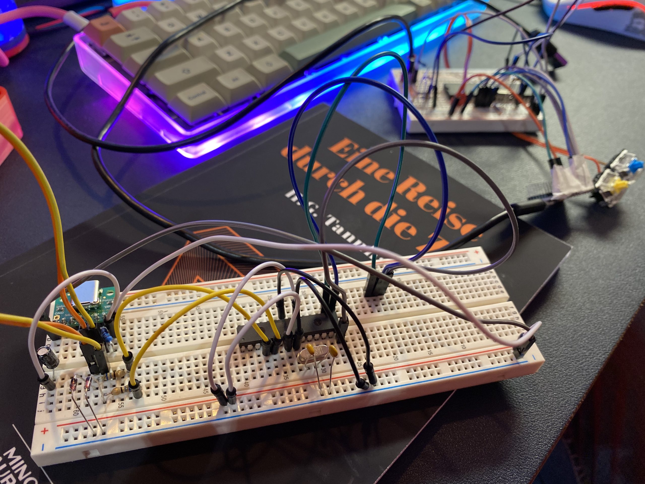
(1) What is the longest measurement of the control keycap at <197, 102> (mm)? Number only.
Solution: 23
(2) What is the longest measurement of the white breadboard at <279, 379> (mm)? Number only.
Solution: 160
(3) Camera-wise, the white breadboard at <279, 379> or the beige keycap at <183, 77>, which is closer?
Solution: white breadboard
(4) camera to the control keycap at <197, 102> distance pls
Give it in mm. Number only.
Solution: 227
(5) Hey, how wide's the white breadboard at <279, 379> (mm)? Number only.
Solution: 47
